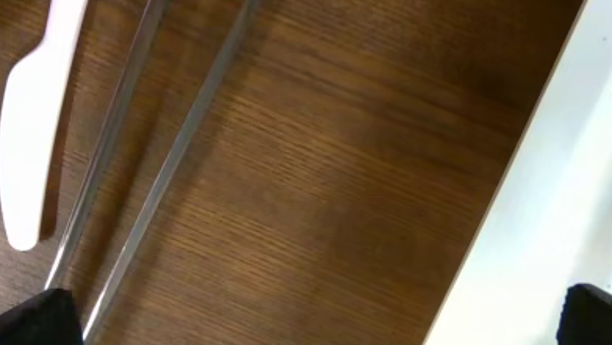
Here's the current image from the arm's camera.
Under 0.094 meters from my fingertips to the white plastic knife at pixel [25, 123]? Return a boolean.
false
